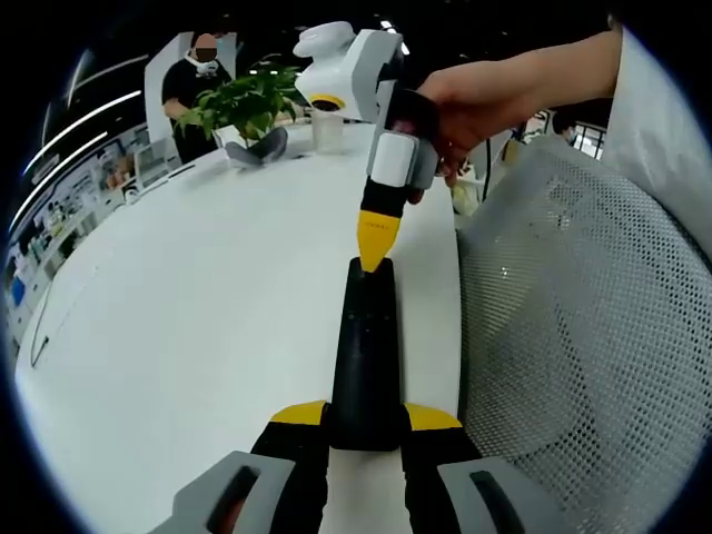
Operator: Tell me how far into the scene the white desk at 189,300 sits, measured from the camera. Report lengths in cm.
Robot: 18
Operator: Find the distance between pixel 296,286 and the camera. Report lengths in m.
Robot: 0.20
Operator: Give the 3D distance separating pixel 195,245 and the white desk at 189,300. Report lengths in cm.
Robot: 11
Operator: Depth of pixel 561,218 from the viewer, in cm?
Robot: 13
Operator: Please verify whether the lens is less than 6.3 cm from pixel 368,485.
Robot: No.
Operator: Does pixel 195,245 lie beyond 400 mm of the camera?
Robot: No.
